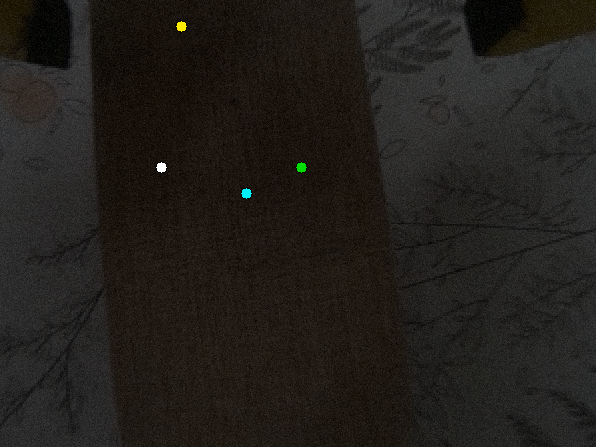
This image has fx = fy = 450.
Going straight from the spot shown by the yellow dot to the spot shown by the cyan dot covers 36 mm.
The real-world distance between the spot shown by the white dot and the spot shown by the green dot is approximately 27 mm.
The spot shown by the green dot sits 86 mm from the camera.
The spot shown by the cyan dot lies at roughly 85 mm from the camera.
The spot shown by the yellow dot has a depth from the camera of 86 mm.
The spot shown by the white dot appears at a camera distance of 84 mm.
